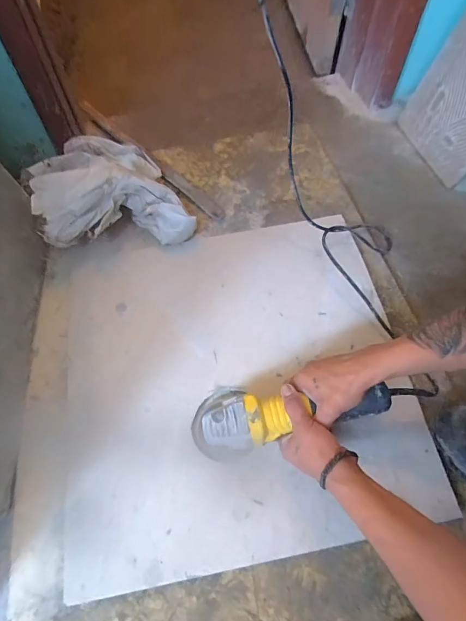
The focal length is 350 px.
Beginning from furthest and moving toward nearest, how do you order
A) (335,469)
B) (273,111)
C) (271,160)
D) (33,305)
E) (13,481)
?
1. (273,111)
2. (271,160)
3. (33,305)
4. (13,481)
5. (335,469)

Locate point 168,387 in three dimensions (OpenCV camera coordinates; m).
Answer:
(-0.113, 0.136, 0.610)

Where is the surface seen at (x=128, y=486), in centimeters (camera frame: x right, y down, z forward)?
(-16.1, 26.9, 52.3)

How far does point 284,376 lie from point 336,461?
7.98 inches

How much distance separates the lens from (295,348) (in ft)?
2.098

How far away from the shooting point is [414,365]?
0.428 meters

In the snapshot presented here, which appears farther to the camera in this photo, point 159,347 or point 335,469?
point 159,347

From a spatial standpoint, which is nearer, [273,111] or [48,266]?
[48,266]

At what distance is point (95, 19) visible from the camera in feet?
4.116

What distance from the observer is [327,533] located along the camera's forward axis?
0.487 m

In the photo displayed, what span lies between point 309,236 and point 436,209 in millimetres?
313

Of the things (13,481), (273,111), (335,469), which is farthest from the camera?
(273,111)

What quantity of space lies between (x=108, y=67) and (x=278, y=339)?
1.335 meters

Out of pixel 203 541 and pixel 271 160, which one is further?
pixel 271 160

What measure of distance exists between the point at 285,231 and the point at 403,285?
26.3 cm

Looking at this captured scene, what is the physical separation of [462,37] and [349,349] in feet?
2.357

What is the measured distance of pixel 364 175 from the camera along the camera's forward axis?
0.895m

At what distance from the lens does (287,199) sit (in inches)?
32.72

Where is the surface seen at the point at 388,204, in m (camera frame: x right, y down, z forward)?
(0.358, -0.244, 0.836)

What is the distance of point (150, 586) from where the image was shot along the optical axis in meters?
0.456

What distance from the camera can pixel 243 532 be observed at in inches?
19.25

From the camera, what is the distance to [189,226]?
28.11 inches

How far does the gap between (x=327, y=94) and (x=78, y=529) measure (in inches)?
46.69
